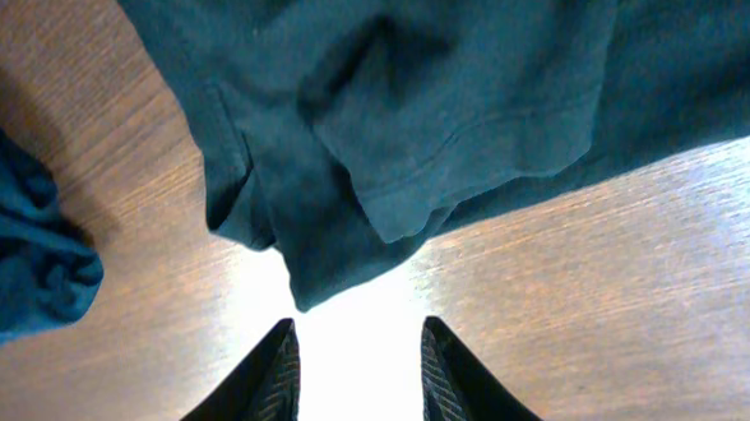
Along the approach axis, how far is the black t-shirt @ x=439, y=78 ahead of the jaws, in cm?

Something like 6 cm.

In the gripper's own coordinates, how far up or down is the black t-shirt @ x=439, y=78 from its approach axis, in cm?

It's 5 cm up.

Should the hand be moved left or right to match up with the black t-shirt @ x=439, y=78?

Confirmed: right.

